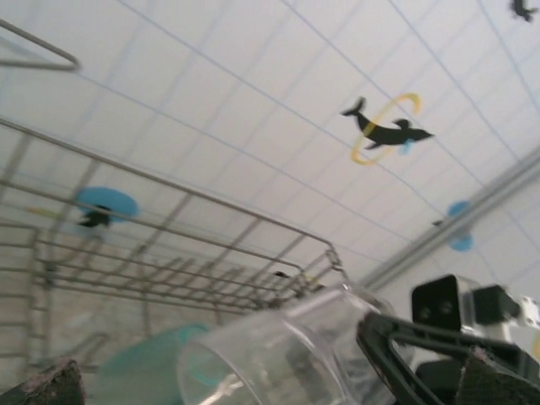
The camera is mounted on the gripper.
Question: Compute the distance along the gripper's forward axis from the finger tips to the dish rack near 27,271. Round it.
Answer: About 29 cm, forward only.

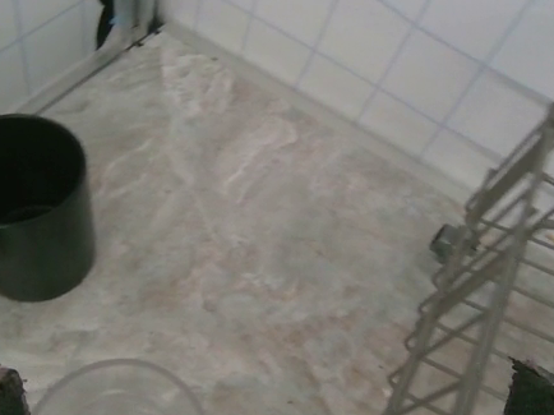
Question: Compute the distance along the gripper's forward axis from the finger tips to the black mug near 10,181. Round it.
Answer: About 23 cm, forward only.

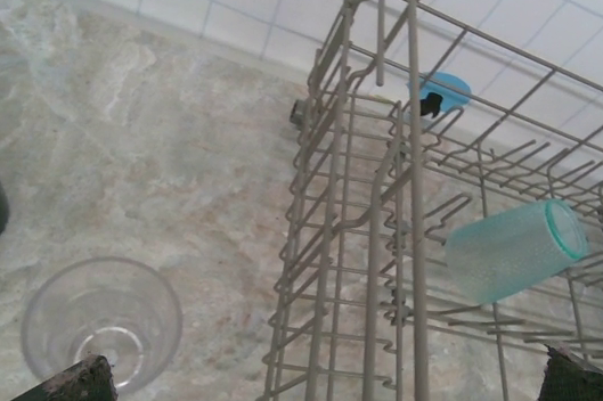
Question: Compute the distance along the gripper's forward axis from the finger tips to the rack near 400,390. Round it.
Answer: About 20 cm, forward only.

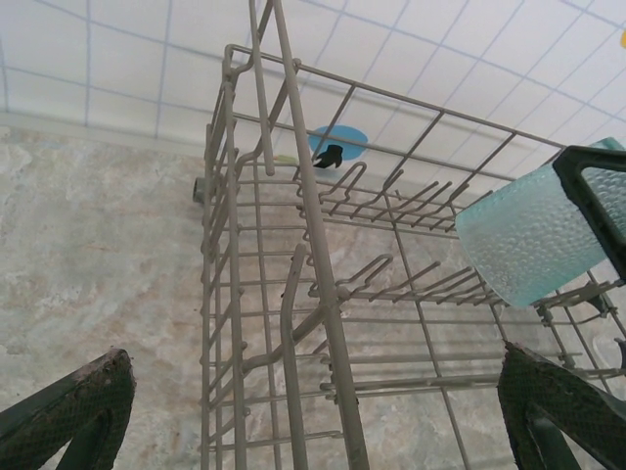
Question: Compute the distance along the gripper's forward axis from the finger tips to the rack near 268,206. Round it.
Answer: About 34 cm, forward only.

